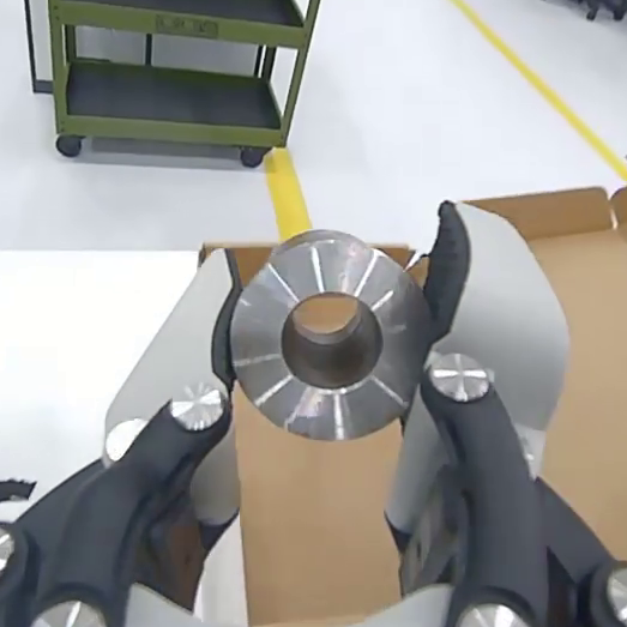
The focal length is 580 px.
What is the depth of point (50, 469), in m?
0.424
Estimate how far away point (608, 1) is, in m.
3.670
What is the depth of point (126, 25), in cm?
138.7
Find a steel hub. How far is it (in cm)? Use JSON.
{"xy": [278, 368], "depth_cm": 10.9}
